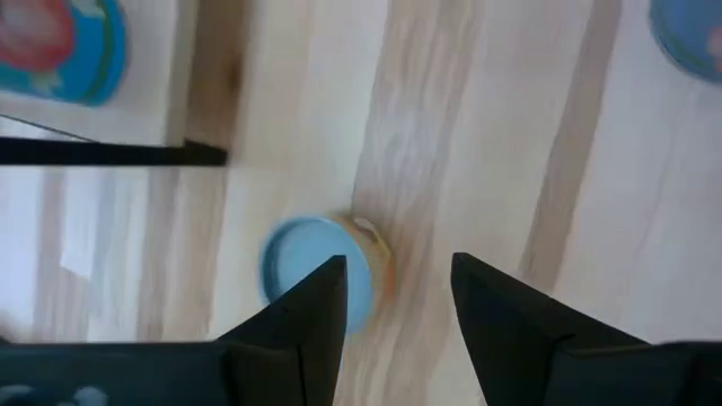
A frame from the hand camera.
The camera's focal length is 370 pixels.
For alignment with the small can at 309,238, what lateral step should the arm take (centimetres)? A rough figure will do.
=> left by 4 cm
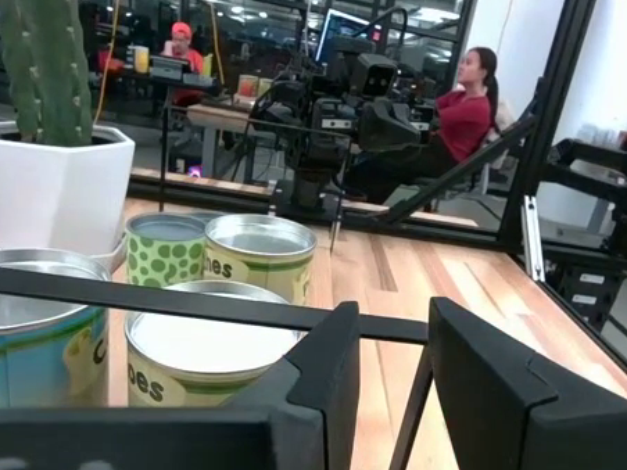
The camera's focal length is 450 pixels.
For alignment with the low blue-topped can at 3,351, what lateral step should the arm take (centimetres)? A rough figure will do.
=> left by 13 cm
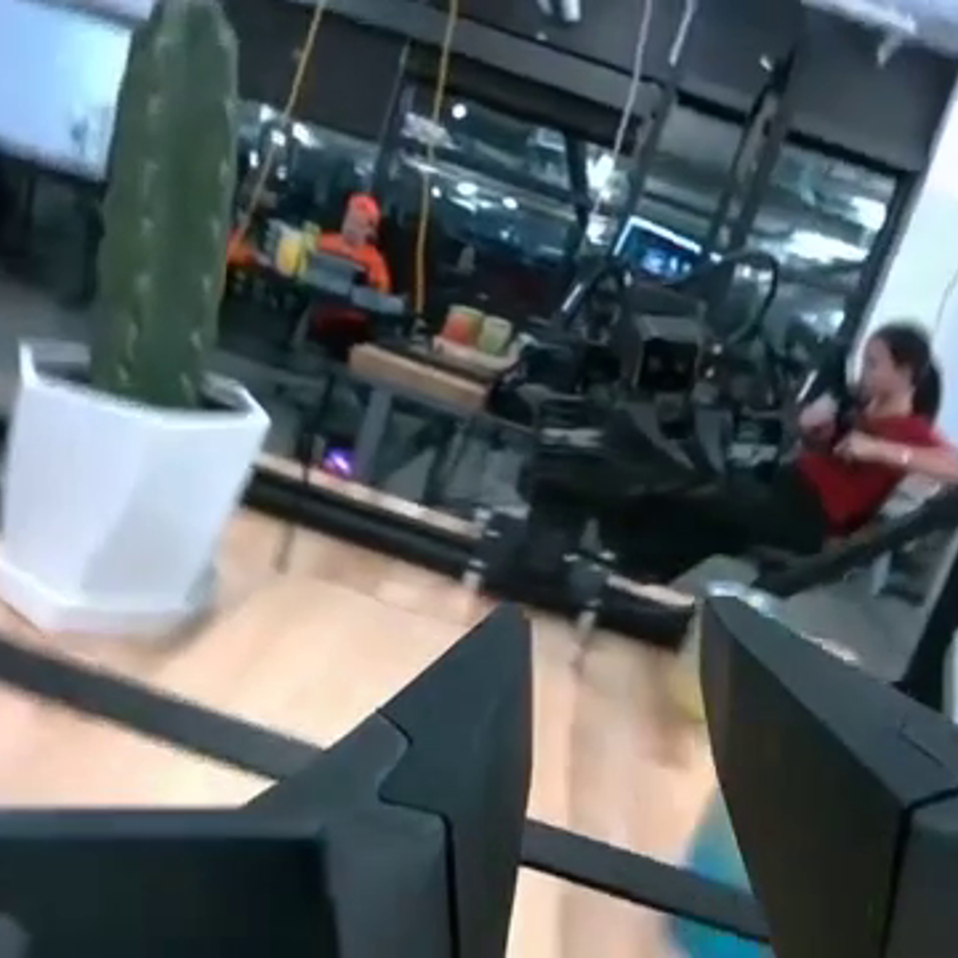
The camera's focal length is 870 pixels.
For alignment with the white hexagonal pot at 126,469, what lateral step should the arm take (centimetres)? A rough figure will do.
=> left by 23 cm
